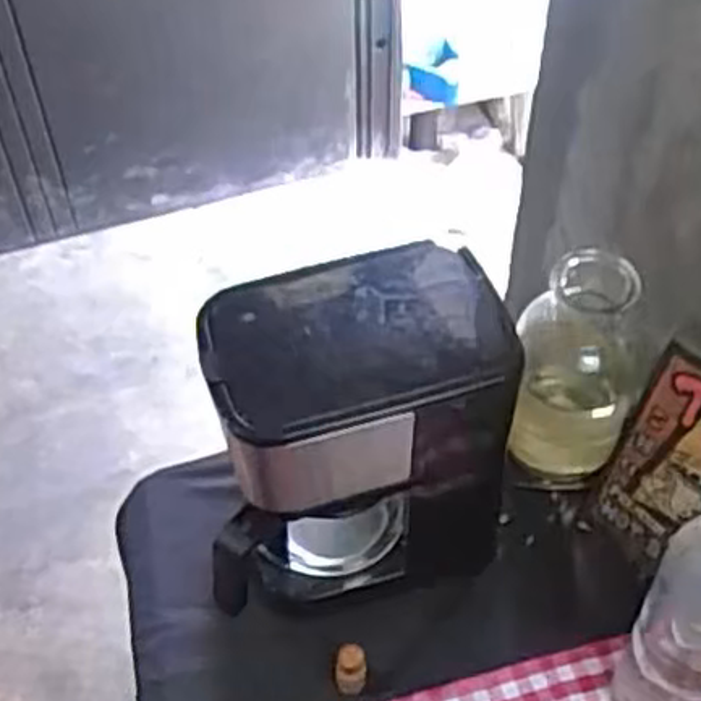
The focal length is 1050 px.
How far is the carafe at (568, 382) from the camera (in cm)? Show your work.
Edge pixels: (582, 248), (565, 487)
True span ≈ 19.6 cm
Span in the image = √((582 − 565)² + (487 − 248)²) = 240 px
Distance = focal length × true span / span in the image = 1050 × 19.6 / 240 = 85.8 cm
